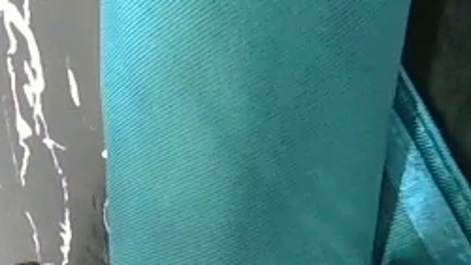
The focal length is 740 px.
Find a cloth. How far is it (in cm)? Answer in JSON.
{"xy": [279, 166], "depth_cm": 11.9}
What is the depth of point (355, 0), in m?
0.11
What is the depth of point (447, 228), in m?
0.13
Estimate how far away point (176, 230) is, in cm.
12.9
